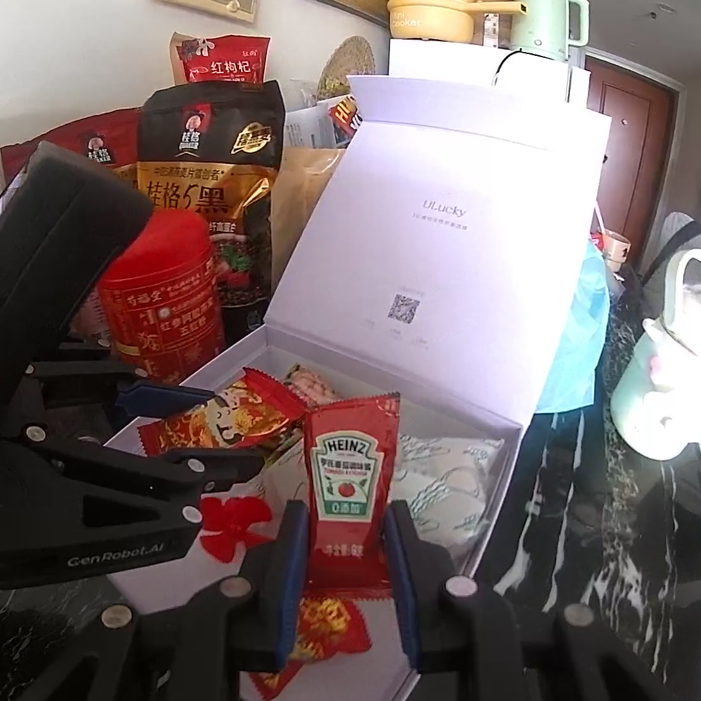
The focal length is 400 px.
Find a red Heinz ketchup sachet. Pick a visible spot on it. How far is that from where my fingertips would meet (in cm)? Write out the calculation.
Where the fingertips would meet: pixel (346, 516), depth ≈ 12.9 cm
Red Heinz ketchup sachet: pixel (349, 437), depth ≈ 13.7 cm
Ahead = object depth − fingertip depth = 13.7 − 12.9 = 0.8 cm
Right of the fingertips ≈ 0.1 cm
Down from the fingertips ≈ -2.6 cm
Straight-line distance = √(ahead² + right² + down²) = √(0.8² + 0.1² + (-2.6)²) = 2.7 cm
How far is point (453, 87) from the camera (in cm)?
22.7
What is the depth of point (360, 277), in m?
0.292
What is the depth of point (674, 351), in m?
0.236
